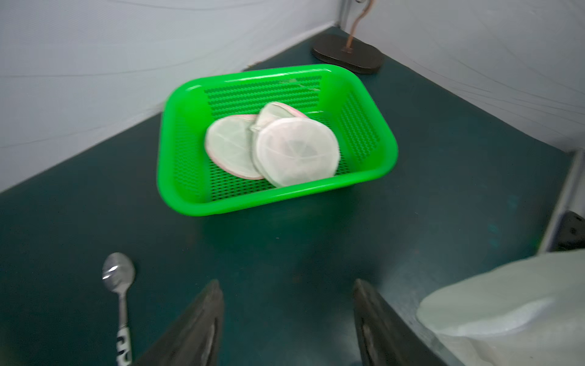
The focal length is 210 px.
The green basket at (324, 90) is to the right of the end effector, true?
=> Yes
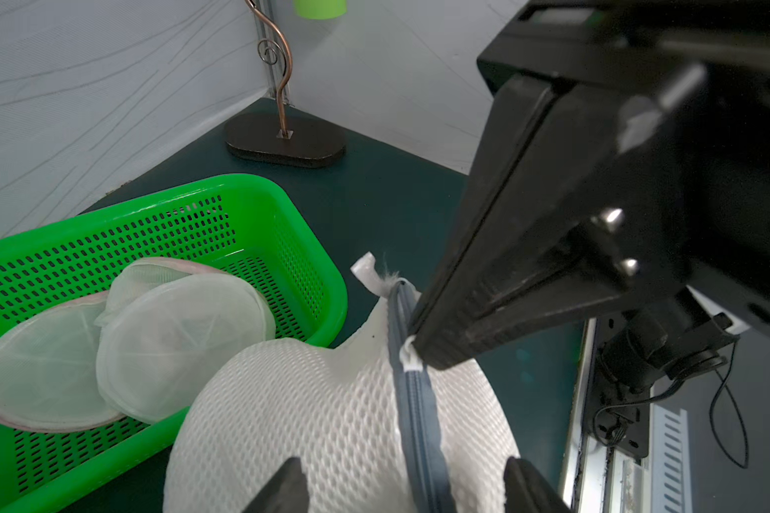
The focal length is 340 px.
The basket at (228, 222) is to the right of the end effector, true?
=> No
